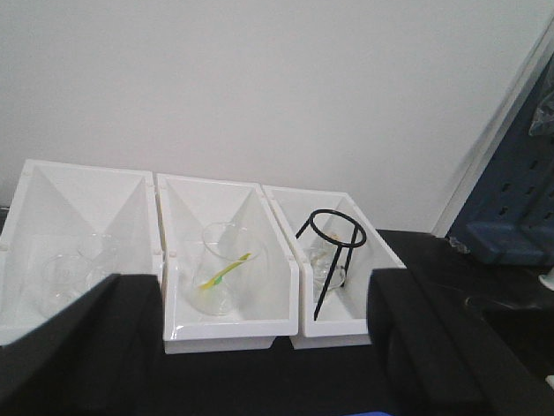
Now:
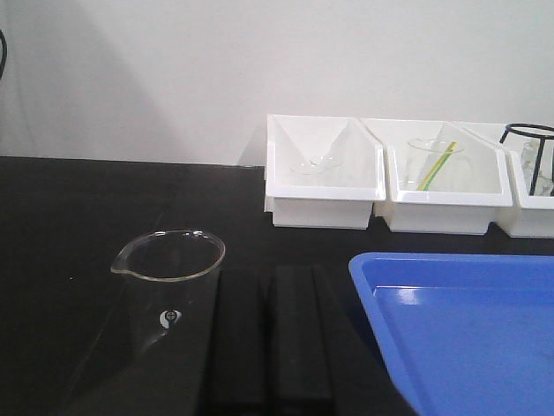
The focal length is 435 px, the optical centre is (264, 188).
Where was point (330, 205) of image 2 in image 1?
hidden
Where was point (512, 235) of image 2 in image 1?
[295, 347]
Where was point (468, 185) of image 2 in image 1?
[261, 288]
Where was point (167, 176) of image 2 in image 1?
out of view
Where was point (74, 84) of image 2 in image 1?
out of view
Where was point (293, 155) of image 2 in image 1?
[63, 215]
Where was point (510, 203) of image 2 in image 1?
[295, 332]
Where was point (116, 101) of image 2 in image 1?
out of view
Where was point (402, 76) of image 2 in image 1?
[214, 123]
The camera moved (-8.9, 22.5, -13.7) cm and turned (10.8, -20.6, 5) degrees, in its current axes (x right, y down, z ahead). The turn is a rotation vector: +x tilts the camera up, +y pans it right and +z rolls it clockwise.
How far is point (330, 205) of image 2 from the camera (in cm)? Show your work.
Match in image 1: hidden, so can't triangulate
Estimated depth ≈ 57.9 cm
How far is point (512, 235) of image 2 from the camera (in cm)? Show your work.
Match in image 1: (295, 347)
Lens distortion: small
With the camera's turn undone = (295, 347) rotated by (-10.8, 20.6, -5) degrees = (498, 462)
Parallax in y = 462 − 235 = 227 px
Pixels from centre = 462 − 188 = 274 px
Depth = (focal length × move down − pixels from centre × move ahead) / parallax = (435 × 22.5 − 274 × (-13.7)) / 227 = (9787.5 − (-3753.8)) / 227 = 13541.3 / 227 = 59.7 cm
